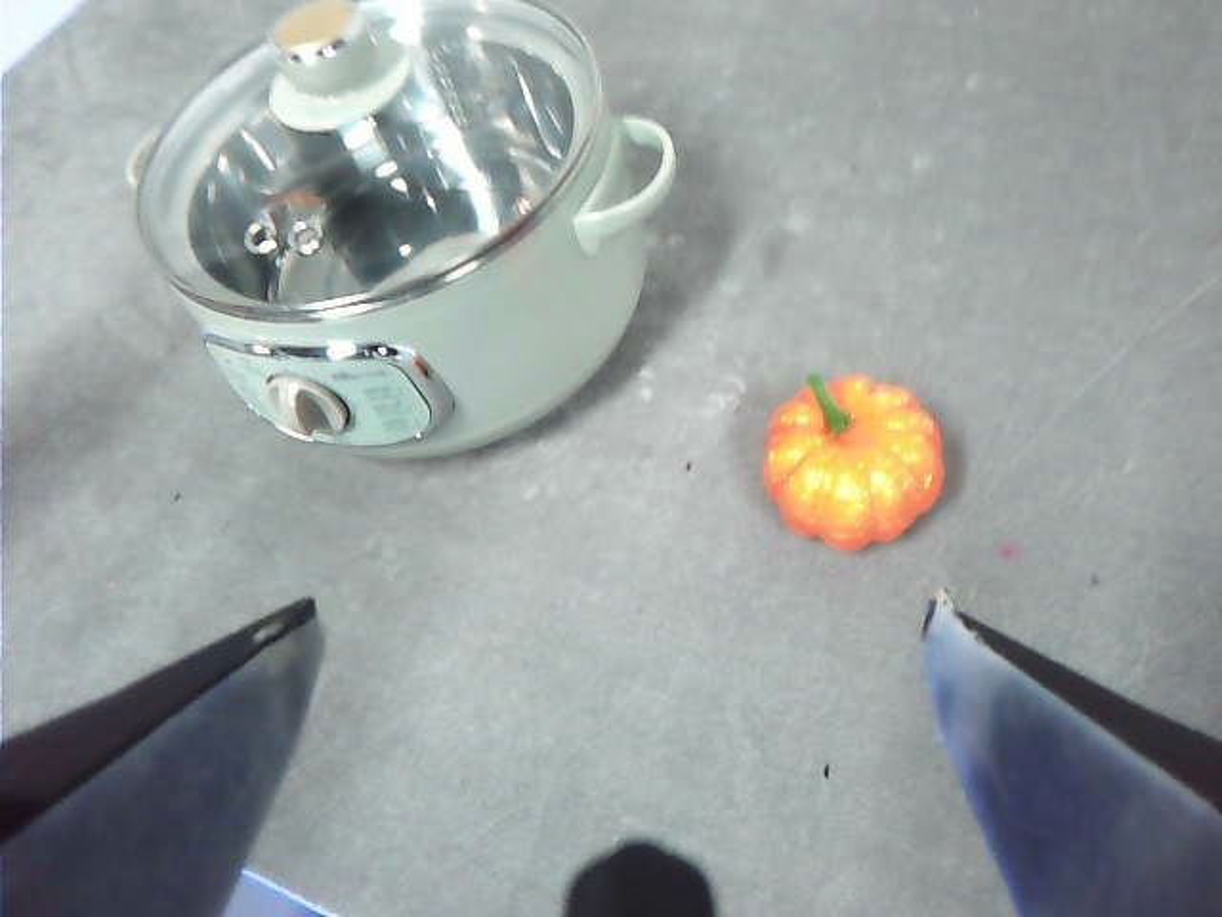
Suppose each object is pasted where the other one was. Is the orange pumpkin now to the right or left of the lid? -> Left.
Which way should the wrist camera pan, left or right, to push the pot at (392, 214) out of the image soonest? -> Right.
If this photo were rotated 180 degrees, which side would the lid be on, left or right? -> Right.
